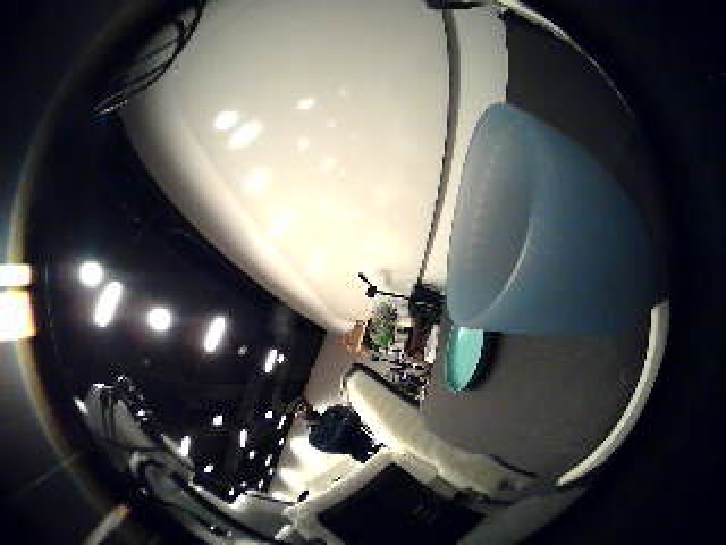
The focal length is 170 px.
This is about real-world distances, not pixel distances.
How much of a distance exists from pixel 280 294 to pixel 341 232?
302.7 centimetres

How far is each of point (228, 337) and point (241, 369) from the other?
3.318 feet

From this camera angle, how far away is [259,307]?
3942mm

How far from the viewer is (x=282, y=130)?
0.54 meters

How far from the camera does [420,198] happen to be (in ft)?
2.14

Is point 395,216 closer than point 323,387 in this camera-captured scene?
Yes

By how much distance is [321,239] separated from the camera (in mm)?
1169

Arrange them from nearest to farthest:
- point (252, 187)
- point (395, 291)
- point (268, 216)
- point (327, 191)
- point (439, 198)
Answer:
point (439, 198) < point (327, 191) < point (252, 187) < point (268, 216) < point (395, 291)

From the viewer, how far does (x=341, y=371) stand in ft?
19.33

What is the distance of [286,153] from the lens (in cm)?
63.9

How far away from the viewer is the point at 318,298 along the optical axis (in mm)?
2613

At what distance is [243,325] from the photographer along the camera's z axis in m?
3.52

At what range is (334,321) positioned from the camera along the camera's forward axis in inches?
155.19

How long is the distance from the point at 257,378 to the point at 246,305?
6.466 ft

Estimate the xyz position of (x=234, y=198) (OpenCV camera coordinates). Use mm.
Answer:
(-972, -532, 1088)

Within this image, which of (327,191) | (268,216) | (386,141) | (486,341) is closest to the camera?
(486,341)

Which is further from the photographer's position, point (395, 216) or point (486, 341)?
point (395, 216)

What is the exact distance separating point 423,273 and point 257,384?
16.103 ft

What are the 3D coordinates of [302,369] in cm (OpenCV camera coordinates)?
(-221.5, 378.6, 578.2)

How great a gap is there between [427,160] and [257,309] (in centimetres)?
462.6

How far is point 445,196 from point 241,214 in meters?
1.50

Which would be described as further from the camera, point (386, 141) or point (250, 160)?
point (250, 160)

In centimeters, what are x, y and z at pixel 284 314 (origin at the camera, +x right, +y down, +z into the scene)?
(-226.7, 136.2, 477.5)
